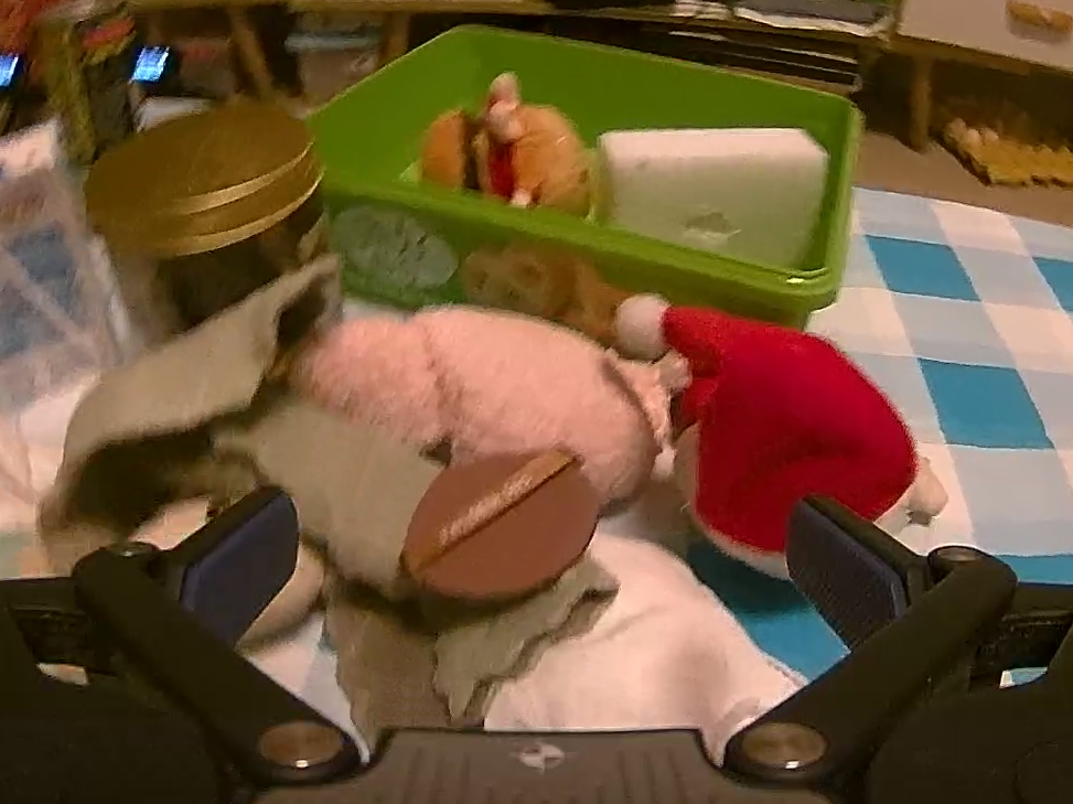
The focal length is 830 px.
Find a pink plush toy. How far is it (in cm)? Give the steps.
Position in the image: (475, 383)
Opposite edges: (471, 459), (507, 313)
Size in pixels = sqrt((507 - 471)**2 + (459 - 313)**2) = 150 px
Actual size ~ 4.7 cm
Distance from the camera = focal length * actual size / size in pixels = 830 * 4.7 / 150 = 26.0 cm
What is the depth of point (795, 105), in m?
0.42
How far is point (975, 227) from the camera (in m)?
0.44
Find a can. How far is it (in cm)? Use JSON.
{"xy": [89, 44], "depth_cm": 34.7}
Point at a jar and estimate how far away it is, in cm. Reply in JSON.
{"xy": [205, 208], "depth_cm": 22.7}
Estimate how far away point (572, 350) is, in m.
0.26
